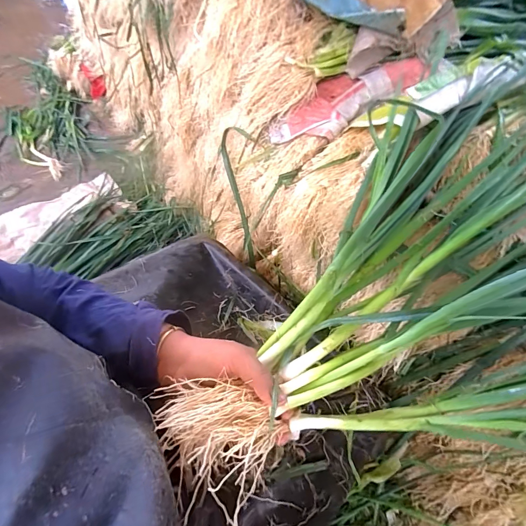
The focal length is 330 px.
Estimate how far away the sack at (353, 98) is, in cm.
62.9
